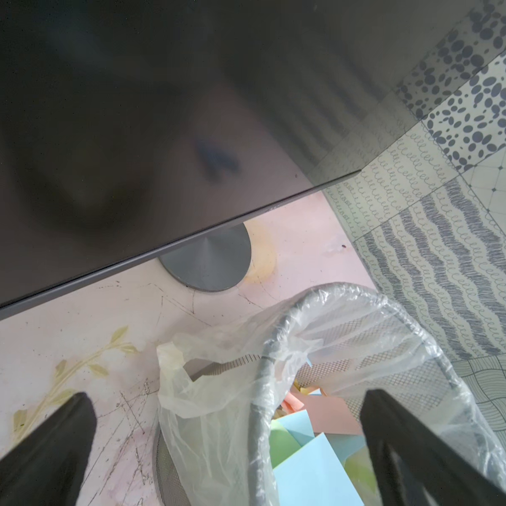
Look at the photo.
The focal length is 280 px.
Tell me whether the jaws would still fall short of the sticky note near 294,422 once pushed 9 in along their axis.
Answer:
no
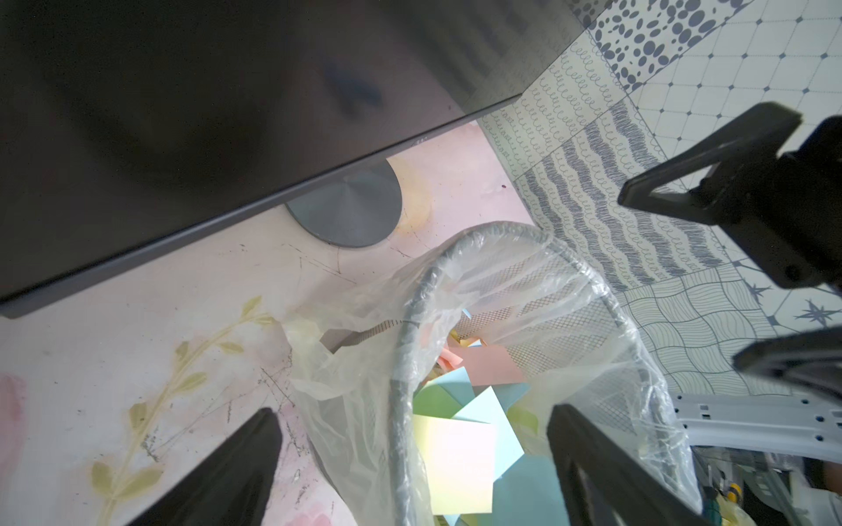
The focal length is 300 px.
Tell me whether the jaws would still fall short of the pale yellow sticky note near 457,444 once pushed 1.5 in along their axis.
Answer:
yes
